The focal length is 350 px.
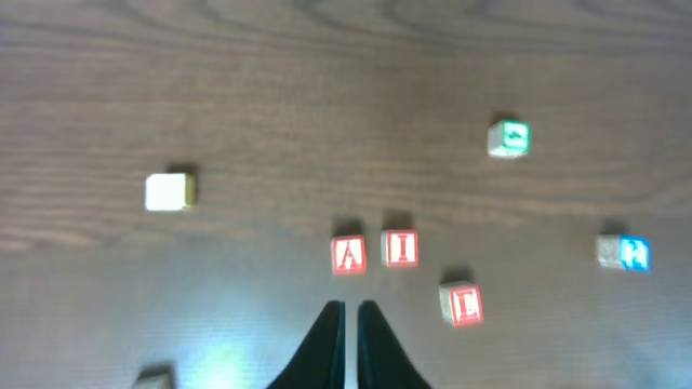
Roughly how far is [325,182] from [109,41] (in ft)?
0.874

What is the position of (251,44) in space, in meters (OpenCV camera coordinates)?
(-0.104, -0.160, 0.373)

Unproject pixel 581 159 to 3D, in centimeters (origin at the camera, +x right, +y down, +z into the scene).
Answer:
(26.4, -4.0, 39.6)

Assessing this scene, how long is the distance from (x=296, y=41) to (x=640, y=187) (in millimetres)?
423

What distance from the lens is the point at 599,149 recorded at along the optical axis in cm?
39.9

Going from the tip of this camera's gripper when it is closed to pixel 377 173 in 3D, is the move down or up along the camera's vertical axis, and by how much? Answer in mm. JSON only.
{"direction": "up", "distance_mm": 56}

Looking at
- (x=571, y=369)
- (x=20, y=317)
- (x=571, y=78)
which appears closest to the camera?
(x=20, y=317)

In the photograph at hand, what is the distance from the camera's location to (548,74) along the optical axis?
40.2 centimetres

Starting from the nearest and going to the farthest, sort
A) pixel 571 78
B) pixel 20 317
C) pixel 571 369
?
pixel 20 317
pixel 571 369
pixel 571 78

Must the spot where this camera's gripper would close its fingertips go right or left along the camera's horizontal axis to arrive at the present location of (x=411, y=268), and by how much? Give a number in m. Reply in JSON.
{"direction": "right", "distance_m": 0.066}

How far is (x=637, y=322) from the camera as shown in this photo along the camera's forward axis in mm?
384

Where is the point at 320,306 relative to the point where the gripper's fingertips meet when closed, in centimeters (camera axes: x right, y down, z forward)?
(-2.8, 7.9, 25.8)

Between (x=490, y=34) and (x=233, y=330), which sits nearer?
(x=233, y=330)

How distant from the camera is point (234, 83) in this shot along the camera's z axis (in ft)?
1.203

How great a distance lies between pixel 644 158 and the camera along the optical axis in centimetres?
40.3

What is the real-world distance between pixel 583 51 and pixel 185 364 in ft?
1.810

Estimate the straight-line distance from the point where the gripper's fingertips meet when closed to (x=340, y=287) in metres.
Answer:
0.269

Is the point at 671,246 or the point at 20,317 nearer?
the point at 20,317

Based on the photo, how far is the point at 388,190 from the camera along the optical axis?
0.371 metres

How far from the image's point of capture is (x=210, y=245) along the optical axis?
348 mm

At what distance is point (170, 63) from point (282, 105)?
0.124 m

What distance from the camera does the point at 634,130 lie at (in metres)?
0.406

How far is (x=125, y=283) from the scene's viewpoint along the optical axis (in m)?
0.337

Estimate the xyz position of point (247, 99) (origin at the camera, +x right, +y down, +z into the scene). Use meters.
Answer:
(-0.107, -0.099, 0.366)

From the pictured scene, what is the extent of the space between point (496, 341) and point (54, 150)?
1.606 feet

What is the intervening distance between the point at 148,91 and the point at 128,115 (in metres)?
0.032

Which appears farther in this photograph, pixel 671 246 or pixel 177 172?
pixel 671 246
